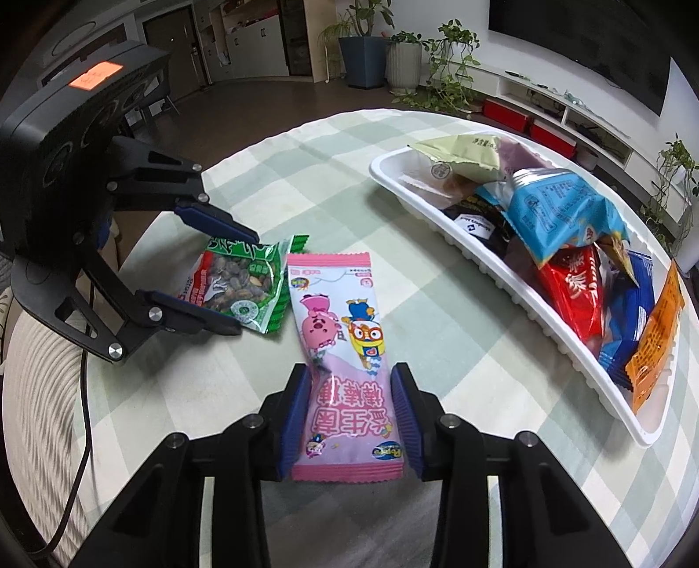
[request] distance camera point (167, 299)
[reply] 11.8 centimeters
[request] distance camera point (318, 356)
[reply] 11.8 centimeters
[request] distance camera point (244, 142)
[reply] 147.9 centimeters
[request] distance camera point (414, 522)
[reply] 8.3 centimeters
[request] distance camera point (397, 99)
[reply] 172.4 centimeters
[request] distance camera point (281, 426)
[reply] 7.2 centimeters
